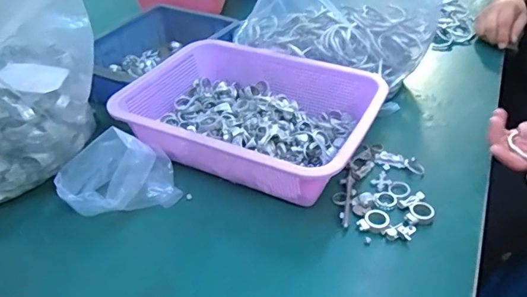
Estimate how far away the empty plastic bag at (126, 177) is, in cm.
51.2
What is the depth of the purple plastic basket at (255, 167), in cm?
59.6
